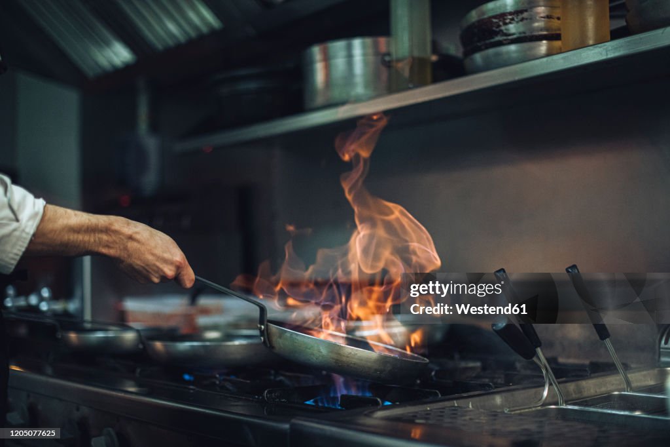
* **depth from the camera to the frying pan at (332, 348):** 1.94 meters
